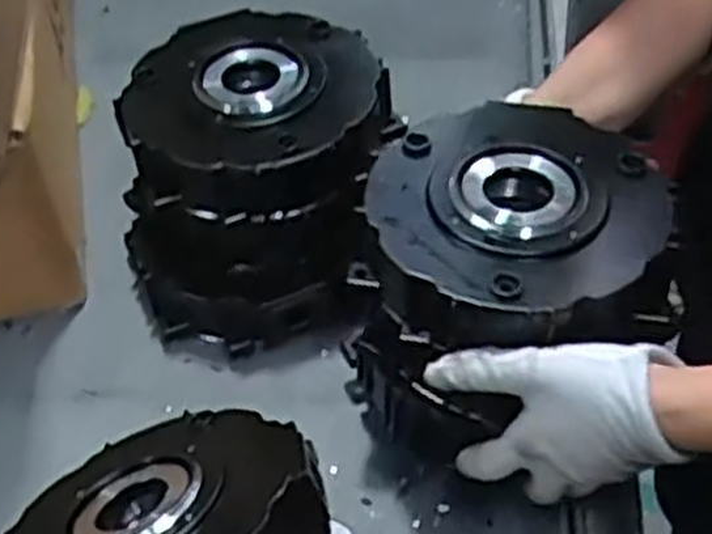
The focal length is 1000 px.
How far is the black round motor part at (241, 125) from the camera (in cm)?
67.5
